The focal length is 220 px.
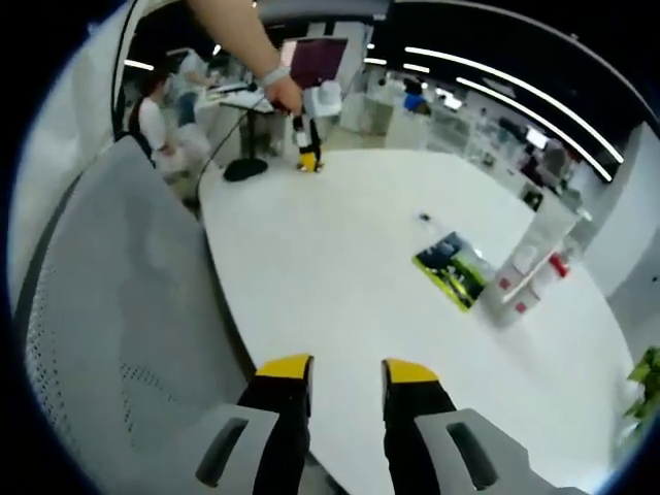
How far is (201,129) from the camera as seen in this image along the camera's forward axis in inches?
45.32

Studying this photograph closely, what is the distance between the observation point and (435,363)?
210mm

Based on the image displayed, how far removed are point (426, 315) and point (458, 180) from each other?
23.29 inches

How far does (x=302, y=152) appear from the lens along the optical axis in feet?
1.385

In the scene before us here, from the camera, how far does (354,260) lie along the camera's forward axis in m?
0.296

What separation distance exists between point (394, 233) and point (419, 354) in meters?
0.202

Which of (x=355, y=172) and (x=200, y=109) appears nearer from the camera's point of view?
(x=355, y=172)

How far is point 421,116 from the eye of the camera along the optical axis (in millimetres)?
2101

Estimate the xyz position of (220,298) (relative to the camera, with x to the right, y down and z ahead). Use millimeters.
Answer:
(-158, 52, 243)

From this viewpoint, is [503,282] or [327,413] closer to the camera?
[327,413]

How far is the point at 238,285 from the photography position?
0.234 metres

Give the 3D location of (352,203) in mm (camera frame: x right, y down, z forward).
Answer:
(15, -99, 394)

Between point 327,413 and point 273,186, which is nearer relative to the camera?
point 327,413

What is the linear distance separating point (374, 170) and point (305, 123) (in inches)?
8.82

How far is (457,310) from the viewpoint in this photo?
0.266 m

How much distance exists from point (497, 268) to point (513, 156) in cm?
306.2

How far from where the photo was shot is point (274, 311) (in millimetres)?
222
